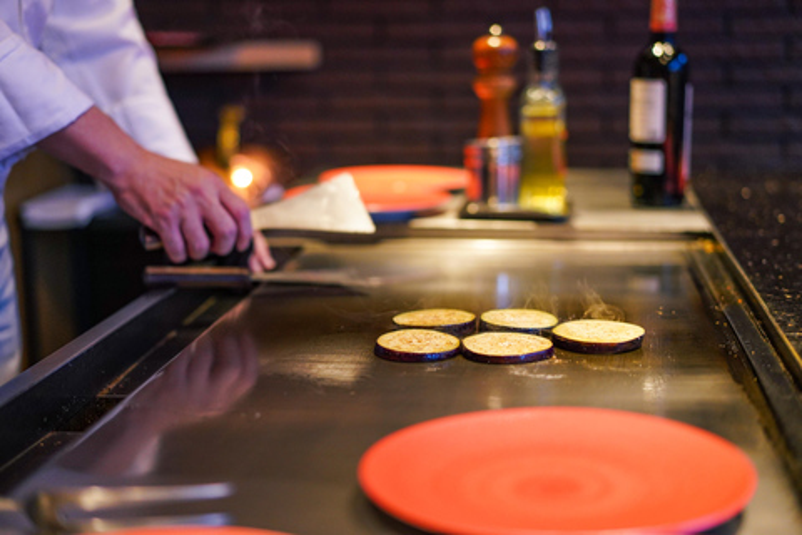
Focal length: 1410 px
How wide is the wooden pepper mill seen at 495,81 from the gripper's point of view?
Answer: 5.8 centimeters
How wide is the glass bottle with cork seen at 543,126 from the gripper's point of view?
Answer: 5.8 centimeters
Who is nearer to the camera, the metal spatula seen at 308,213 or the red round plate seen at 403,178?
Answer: the metal spatula
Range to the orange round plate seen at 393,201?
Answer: 196.2 centimeters
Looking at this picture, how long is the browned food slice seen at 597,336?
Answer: 8.6 centimeters
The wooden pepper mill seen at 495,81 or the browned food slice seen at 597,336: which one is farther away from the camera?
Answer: the wooden pepper mill
